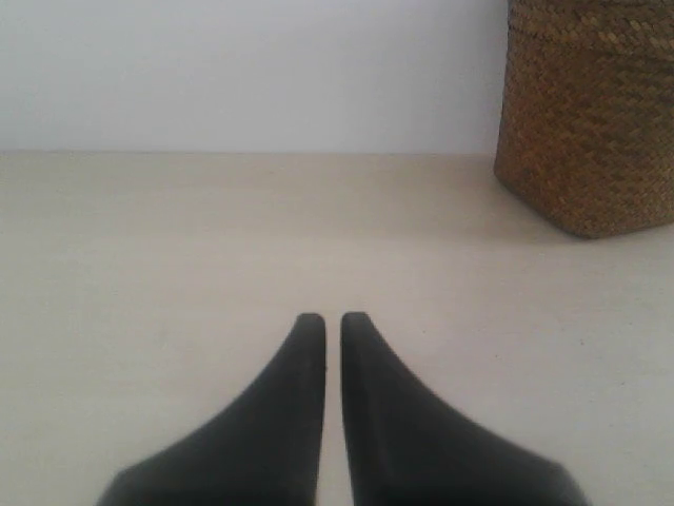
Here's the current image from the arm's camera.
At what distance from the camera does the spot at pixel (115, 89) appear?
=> 25in
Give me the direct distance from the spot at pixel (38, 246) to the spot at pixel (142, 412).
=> 10in
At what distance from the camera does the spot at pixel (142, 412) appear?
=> 13in
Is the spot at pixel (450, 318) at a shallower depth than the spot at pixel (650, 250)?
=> Yes
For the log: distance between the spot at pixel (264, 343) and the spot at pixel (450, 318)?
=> 6in
